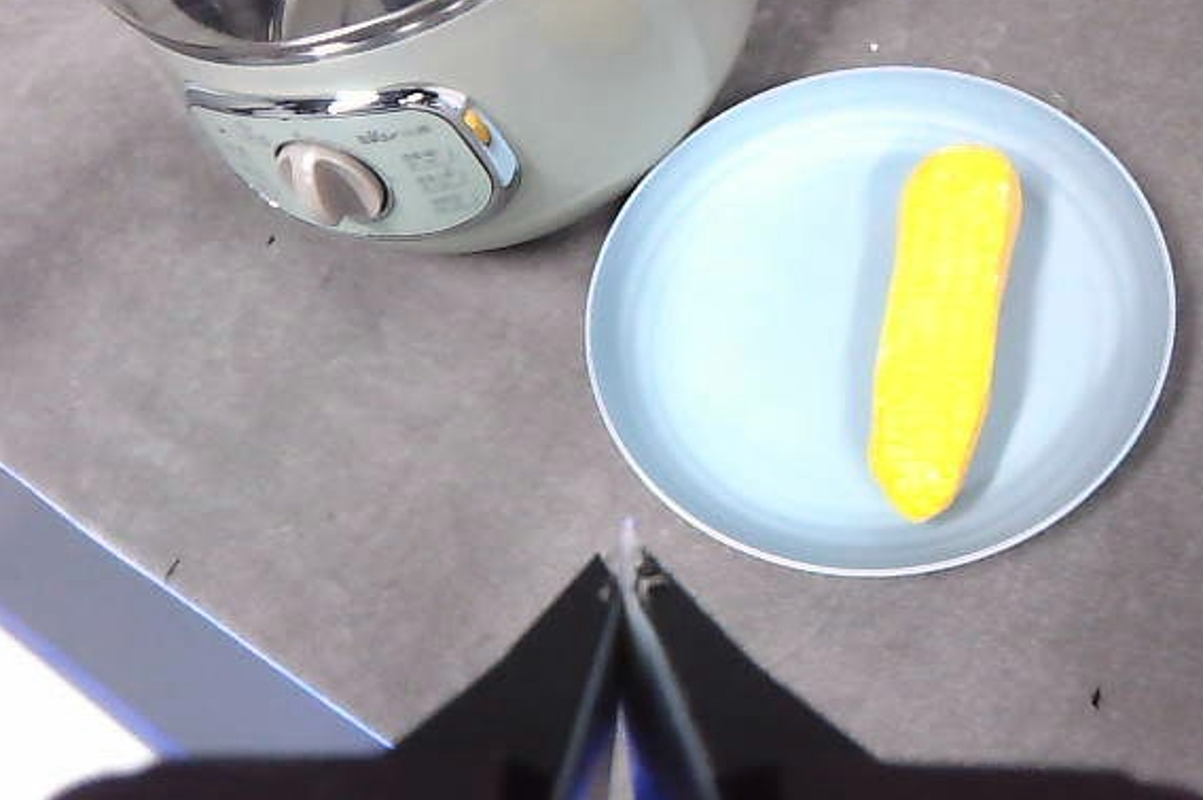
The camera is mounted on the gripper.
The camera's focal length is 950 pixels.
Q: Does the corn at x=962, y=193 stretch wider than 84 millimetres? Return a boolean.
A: False
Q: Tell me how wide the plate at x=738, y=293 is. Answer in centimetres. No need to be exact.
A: 20
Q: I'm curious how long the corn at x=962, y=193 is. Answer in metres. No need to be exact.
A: 0.13
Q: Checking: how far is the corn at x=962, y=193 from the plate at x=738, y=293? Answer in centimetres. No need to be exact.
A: 9
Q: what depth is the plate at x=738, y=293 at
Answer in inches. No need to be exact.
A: 15
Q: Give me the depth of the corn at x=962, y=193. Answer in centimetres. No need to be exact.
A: 32
